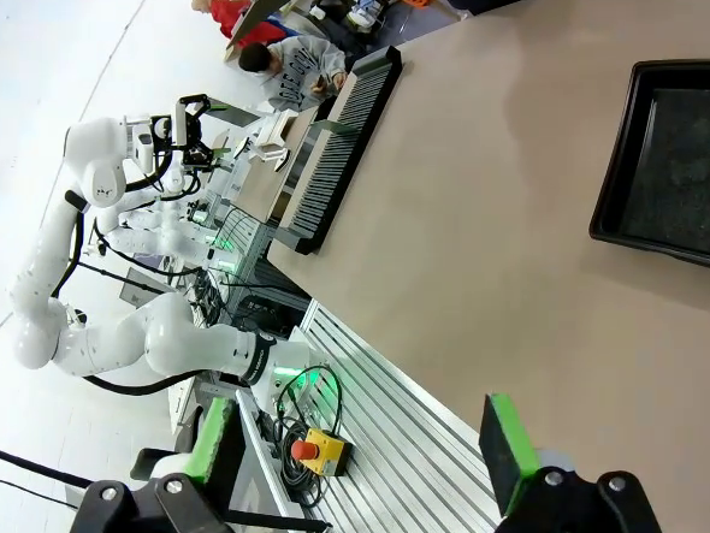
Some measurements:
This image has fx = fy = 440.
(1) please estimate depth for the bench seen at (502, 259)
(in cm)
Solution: 45.2 cm
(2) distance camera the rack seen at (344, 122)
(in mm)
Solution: 964 mm
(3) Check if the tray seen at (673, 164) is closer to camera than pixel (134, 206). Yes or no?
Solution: yes
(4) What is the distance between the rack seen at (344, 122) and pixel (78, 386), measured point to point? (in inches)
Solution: 165.3 in
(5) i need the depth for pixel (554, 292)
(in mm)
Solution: 378 mm
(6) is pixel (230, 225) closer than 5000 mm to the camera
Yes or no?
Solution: yes
